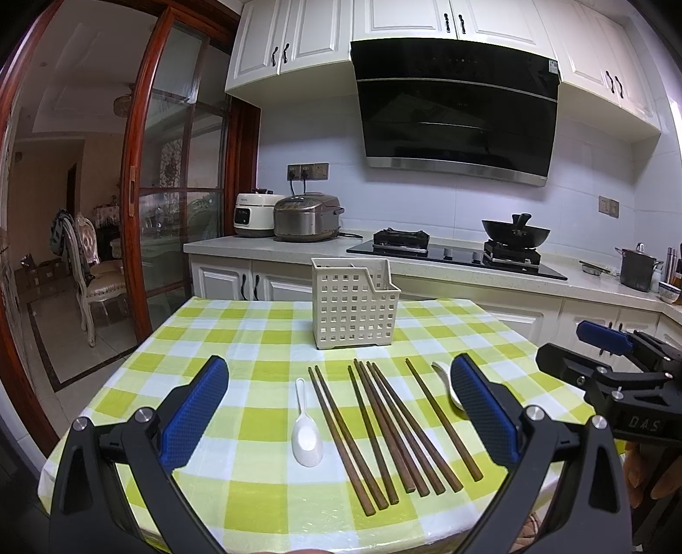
depth reading for the spot at (153,378):
0.321 meters
depth reading for the spot at (378,191):
1.351 meters
depth reading for the spot at (373,141):
1.152 meters
depth reading for the spot at (399,218):
1.347 meters
depth reading for the spot at (412,415):
0.299 meters
depth reading for the spot at (431,253):
0.958 meters
the spot at (115,294) camera depth:
1.591 meters
distance from the spot at (431,253) to the spot at (153,378):
0.926 meters
